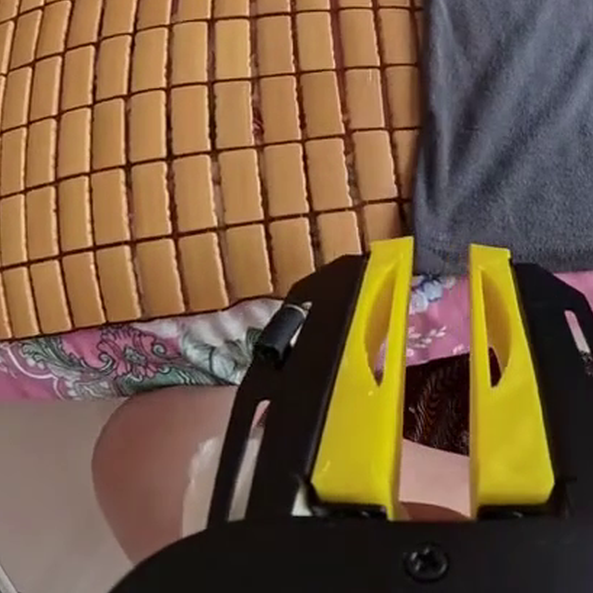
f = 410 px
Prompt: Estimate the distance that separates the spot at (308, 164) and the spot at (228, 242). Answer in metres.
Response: about 0.056 m

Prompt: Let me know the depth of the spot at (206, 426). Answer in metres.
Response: about 0.216 m

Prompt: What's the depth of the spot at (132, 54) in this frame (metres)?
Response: about 0.205 m

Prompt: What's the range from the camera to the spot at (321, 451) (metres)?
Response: about 0.072 m

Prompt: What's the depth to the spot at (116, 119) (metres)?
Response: about 0.206 m

